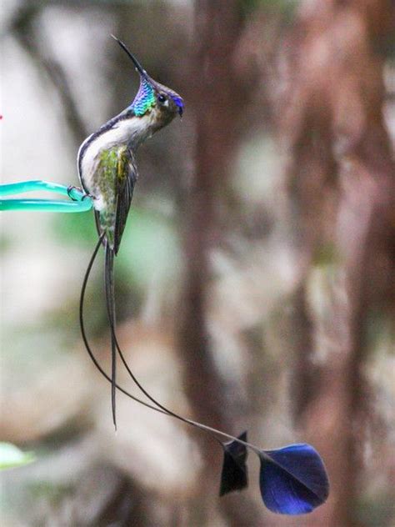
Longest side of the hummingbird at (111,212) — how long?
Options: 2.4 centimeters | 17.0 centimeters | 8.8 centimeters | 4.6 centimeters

17.0 centimeters

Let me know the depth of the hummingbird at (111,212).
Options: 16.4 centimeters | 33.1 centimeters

33.1 centimeters

